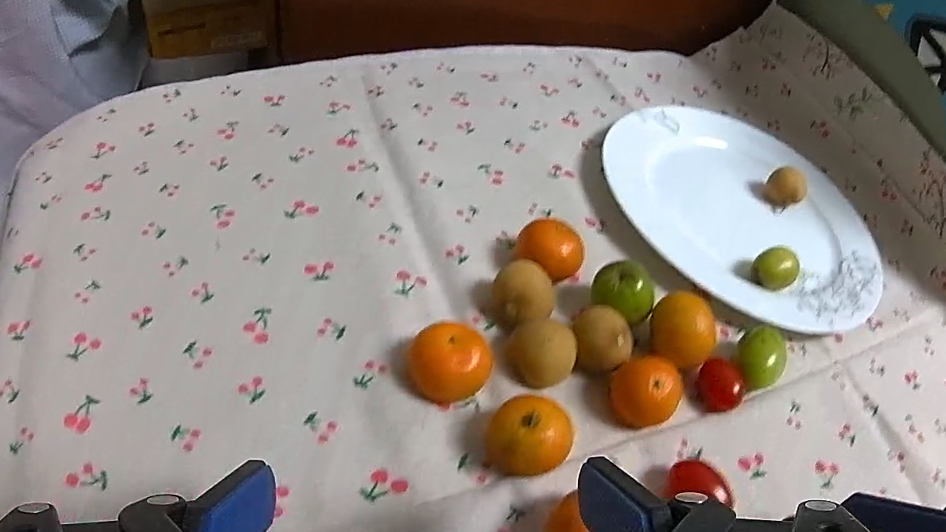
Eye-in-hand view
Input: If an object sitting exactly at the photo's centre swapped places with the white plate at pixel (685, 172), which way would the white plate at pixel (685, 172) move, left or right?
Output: left
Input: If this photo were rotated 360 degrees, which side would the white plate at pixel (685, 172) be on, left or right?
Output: right
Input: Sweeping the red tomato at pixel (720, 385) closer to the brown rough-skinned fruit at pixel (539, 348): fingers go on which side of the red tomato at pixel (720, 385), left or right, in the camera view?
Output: right
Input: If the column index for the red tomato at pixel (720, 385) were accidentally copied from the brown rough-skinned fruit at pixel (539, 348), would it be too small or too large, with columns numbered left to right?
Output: too small
